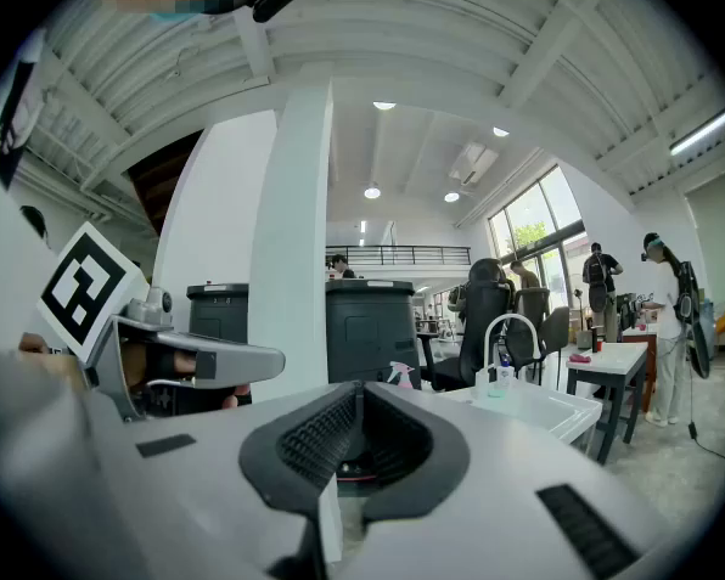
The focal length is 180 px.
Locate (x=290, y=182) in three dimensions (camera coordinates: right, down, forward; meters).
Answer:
(-0.251, -0.370, 0.557)

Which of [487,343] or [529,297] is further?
[529,297]

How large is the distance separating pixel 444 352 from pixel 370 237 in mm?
5204

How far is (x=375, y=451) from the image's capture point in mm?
89

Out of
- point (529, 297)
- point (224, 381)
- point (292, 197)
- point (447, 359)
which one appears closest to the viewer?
point (224, 381)

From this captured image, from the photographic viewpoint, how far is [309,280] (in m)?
0.515

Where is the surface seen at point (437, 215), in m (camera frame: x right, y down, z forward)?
(2.673, -2.651, 6.003)

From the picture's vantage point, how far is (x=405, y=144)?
3805 millimetres

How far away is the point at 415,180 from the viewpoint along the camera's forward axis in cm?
501.4

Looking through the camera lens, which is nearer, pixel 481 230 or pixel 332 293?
pixel 332 293

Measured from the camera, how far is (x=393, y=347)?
2.827ft

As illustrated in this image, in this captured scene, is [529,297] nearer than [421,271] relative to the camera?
Yes

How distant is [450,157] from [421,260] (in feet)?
10.958

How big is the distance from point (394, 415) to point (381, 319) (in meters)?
0.788

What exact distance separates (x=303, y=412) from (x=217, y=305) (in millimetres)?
965

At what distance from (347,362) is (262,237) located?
1.983 ft

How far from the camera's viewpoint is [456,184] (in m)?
4.987

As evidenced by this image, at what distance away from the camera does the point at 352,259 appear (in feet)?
19.950

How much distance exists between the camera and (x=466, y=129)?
10.288 ft

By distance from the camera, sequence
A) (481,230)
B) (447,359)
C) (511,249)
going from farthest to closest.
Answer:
(481,230) > (511,249) > (447,359)

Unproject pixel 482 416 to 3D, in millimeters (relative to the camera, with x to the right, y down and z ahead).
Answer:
(51, 54, 61)

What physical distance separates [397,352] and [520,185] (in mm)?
6037

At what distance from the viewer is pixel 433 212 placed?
5.959 metres
